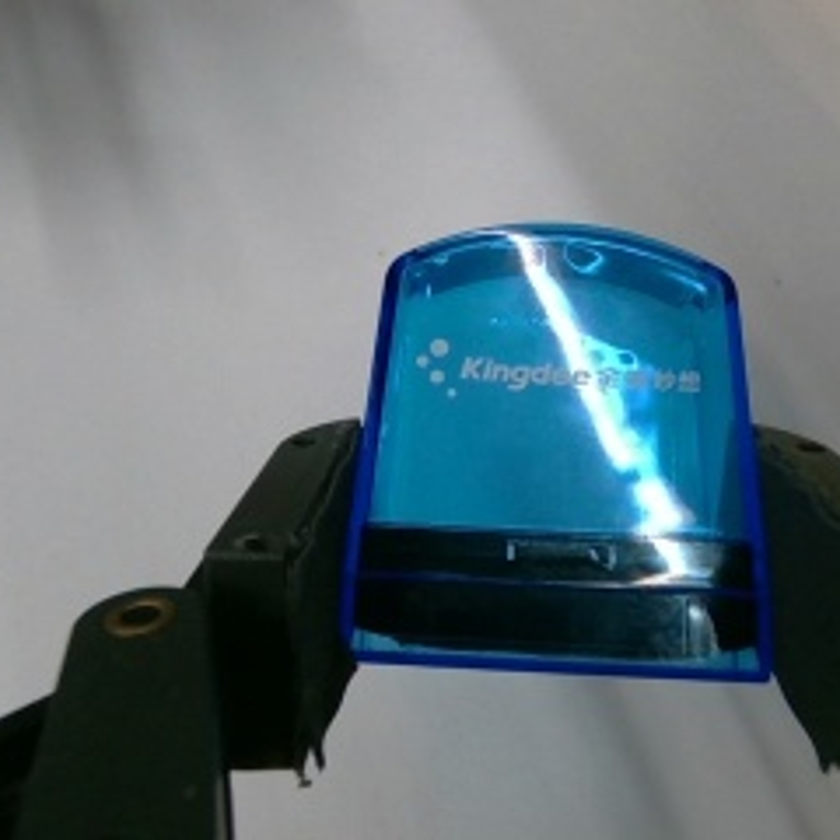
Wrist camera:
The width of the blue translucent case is 44 mm.
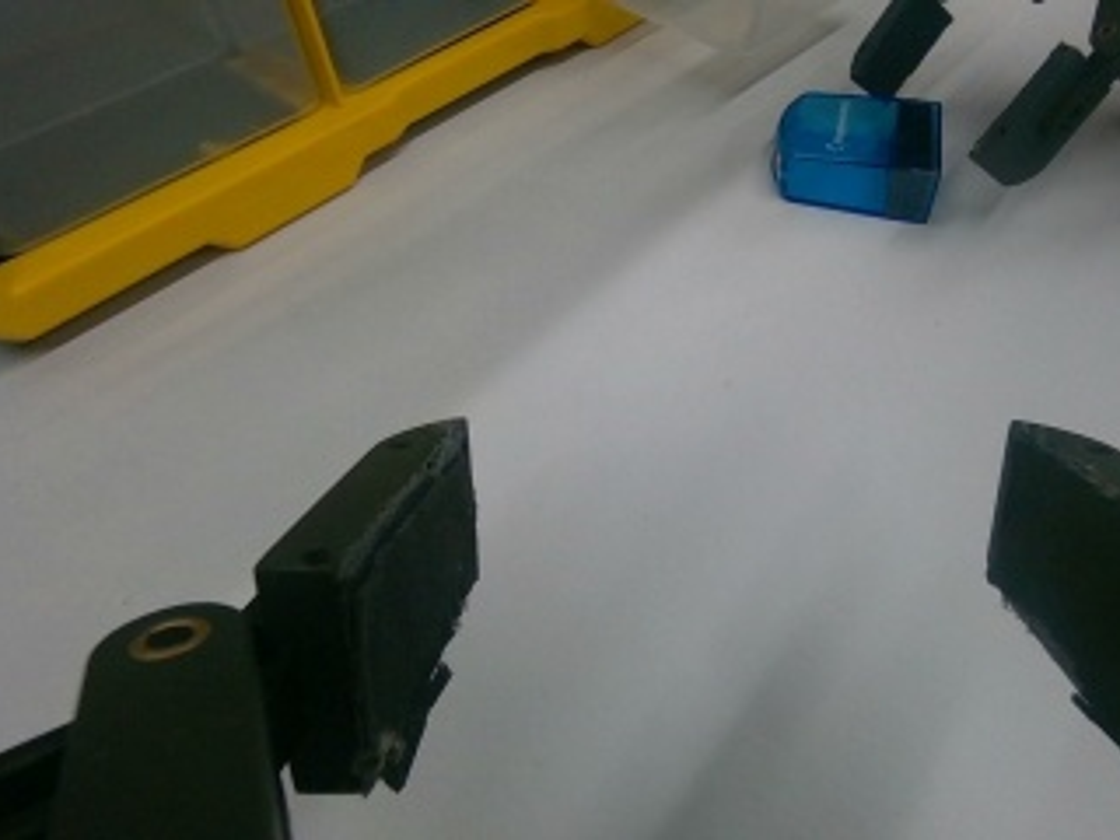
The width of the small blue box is 56 mm.
